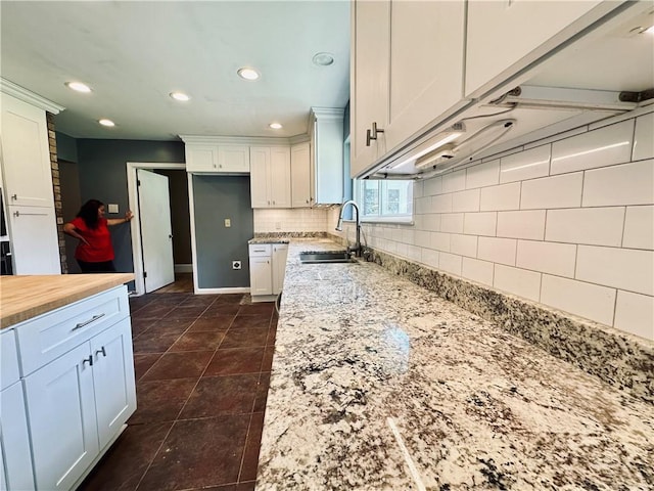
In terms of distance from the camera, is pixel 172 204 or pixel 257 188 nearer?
pixel 257 188

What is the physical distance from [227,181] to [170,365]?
9.33 ft

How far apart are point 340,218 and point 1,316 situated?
5.94ft

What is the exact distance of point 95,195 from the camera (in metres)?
3.96

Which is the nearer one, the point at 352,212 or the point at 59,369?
the point at 59,369

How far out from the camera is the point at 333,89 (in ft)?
8.08

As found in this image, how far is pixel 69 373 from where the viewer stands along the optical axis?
3.54 ft

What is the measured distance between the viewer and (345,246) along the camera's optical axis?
2844 millimetres

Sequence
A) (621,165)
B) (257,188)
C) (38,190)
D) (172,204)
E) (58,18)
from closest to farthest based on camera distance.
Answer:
1. (621,165)
2. (58,18)
3. (38,190)
4. (257,188)
5. (172,204)

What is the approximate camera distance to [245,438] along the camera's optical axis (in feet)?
4.78

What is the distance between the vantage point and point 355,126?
120cm

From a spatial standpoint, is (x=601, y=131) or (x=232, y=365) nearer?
(x=601, y=131)

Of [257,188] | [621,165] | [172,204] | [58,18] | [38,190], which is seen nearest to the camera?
[621,165]

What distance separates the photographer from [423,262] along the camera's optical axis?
1.33 metres

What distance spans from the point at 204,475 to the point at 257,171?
11.6ft

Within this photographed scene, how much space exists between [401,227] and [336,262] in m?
0.66

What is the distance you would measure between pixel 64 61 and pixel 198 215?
92.4 inches

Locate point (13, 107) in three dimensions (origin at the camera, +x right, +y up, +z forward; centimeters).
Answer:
(-288, 127, 244)

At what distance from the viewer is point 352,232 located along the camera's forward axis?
272cm

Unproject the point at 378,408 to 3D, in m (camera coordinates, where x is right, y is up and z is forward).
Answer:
(0.09, -0.27, 0.44)

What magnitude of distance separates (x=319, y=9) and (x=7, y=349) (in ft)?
6.72

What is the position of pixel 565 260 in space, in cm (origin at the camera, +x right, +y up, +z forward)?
(59, -4, 65)

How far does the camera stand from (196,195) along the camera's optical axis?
4145 millimetres
